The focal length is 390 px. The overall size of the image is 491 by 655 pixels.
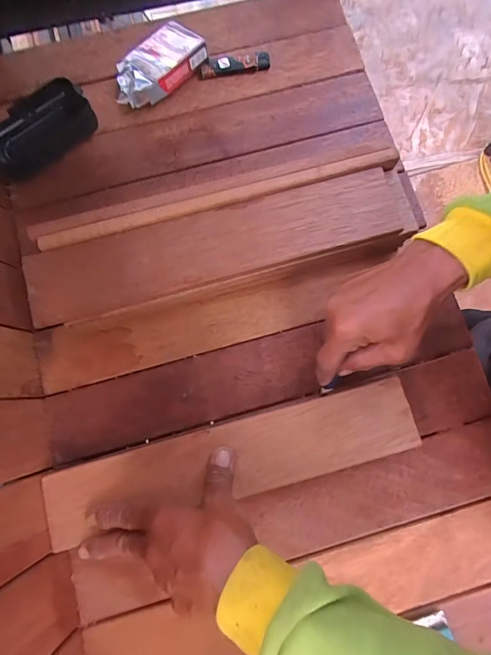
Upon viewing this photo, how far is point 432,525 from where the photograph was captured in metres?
0.354

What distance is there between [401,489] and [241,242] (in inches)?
10.63

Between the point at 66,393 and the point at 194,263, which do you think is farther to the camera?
the point at 66,393

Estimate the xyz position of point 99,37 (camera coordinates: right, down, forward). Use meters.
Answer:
(-0.167, -0.330, 0.444)

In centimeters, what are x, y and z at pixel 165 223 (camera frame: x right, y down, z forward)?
(-7.1, -9.3, 34.5)

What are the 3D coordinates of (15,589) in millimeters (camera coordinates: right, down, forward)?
(-169, 192, 286)

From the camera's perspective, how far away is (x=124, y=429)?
0.372m

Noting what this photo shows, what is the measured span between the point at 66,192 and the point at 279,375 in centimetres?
29.4

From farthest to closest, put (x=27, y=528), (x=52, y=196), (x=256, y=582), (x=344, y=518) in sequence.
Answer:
(x=52, y=196)
(x=344, y=518)
(x=27, y=528)
(x=256, y=582)

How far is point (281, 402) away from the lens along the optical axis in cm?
37.5

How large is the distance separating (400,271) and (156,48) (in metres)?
0.354

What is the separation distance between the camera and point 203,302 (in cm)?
39.7

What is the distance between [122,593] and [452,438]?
0.331 meters

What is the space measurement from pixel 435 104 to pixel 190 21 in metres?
1.311

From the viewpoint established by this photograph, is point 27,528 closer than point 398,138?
Yes

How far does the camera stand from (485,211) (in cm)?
27.7

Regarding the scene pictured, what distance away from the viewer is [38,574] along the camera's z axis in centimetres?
30.8

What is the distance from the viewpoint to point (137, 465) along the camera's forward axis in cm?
34.1

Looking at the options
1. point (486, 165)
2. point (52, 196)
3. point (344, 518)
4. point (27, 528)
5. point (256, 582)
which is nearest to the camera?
point (256, 582)

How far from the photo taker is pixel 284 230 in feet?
1.145

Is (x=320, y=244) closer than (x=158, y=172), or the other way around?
(x=320, y=244)

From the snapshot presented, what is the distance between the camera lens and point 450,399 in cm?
37.7

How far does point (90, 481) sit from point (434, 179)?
4.651 feet
